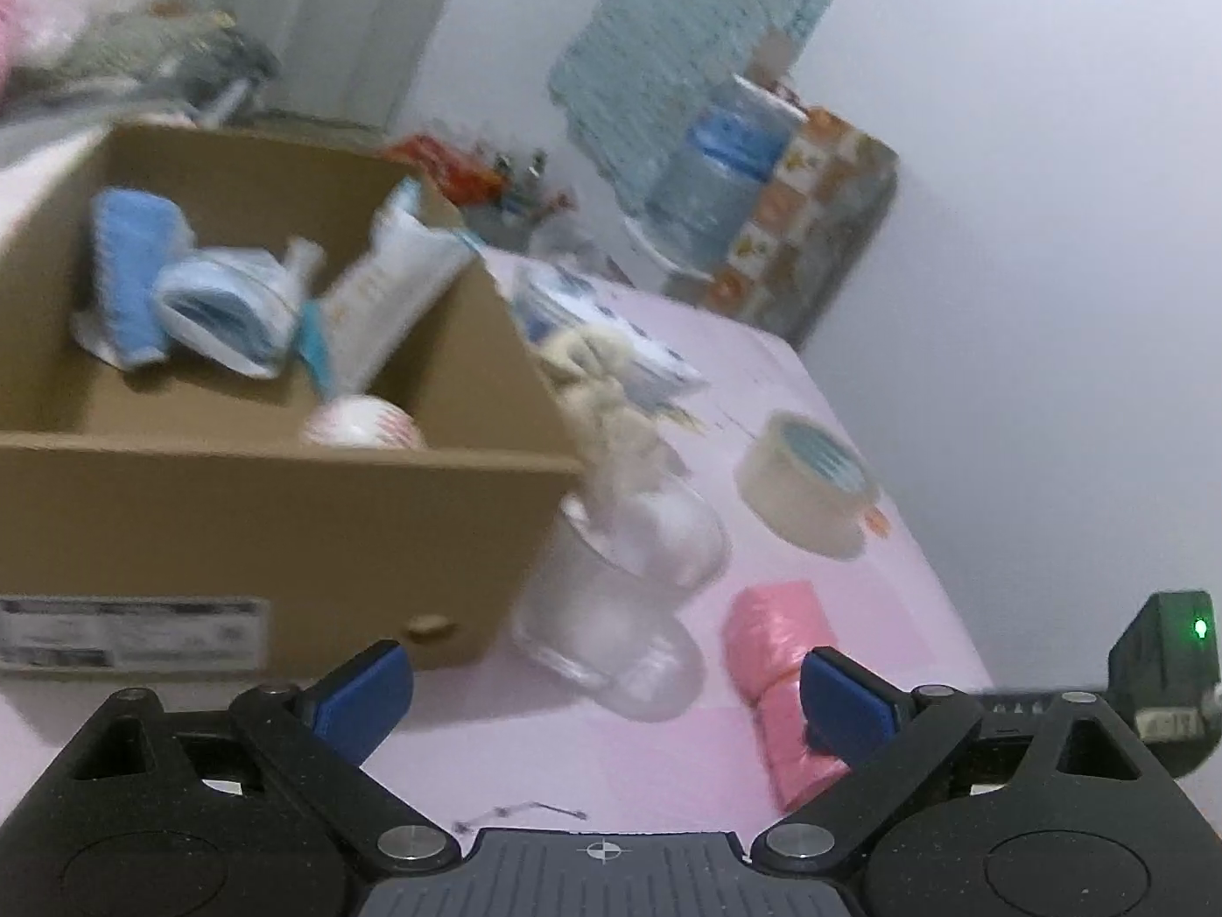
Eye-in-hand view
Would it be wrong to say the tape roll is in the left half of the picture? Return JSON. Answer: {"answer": "yes"}
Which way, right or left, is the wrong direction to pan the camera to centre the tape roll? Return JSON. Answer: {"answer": "left"}
